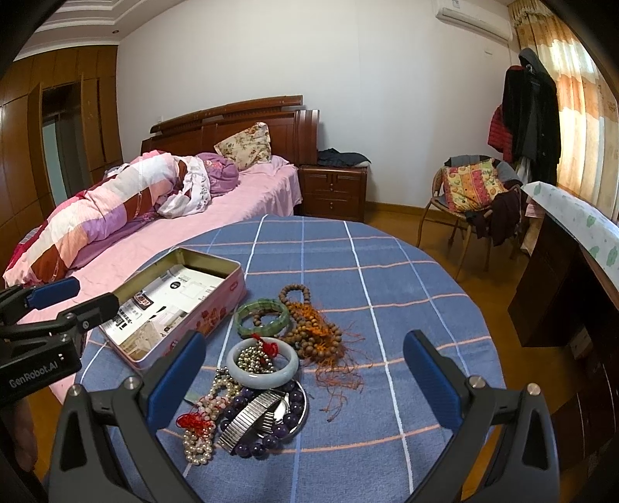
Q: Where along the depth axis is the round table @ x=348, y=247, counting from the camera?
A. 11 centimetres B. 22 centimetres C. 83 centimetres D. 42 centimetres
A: D
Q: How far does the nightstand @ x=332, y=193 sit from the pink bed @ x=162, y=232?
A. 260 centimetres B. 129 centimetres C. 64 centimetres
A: B
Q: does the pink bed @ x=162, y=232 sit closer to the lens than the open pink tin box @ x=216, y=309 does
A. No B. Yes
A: A
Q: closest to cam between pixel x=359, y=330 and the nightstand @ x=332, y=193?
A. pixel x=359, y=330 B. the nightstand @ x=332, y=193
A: A
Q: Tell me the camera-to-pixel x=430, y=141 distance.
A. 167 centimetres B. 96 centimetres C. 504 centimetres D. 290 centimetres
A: A
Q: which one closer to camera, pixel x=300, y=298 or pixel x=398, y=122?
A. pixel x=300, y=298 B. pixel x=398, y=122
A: A
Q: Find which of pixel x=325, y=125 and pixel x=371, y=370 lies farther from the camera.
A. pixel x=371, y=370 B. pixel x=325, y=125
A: B
